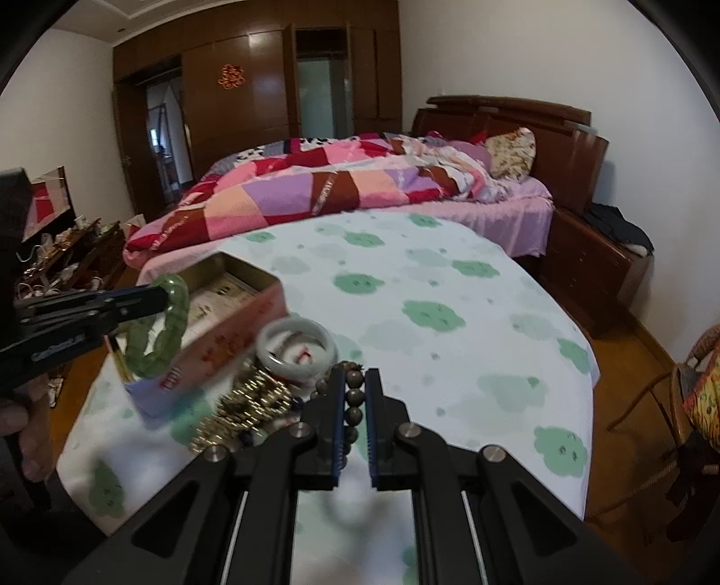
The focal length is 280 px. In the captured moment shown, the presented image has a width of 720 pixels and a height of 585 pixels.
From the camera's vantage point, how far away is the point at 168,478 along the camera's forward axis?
15.1cm

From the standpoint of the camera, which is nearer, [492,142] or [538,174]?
[538,174]

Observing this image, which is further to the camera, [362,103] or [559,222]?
[362,103]

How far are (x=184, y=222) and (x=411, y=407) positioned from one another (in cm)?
97.5

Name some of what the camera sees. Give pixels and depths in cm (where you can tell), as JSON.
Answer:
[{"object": "white bangle", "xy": [297, 351]}, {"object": "dark bead bracelet", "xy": [353, 398]}, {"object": "tin", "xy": [225, 314]}, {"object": "patchwork quilt", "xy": [338, 188], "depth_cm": 94.0}, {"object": "wooden nightstand", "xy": [599, 265]}]

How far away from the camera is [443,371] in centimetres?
23.7

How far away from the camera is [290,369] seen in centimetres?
22.1

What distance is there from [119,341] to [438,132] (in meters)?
2.619

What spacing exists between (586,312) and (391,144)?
1.369m

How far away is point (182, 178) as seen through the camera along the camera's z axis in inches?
146.44

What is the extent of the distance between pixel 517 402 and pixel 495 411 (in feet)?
0.077

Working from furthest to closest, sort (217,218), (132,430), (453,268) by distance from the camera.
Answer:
1. (217,218)
2. (453,268)
3. (132,430)

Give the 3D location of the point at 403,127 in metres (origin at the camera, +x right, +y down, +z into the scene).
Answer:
(0.675, -2.325, 2.971)

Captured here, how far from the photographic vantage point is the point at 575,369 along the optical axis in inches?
8.08

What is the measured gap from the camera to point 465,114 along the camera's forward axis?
5.601ft

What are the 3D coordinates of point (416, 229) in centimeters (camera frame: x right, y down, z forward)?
(11.2, -13.5, 45.8)

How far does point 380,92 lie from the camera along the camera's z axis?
8.577 ft

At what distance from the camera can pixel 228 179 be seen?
3.403ft
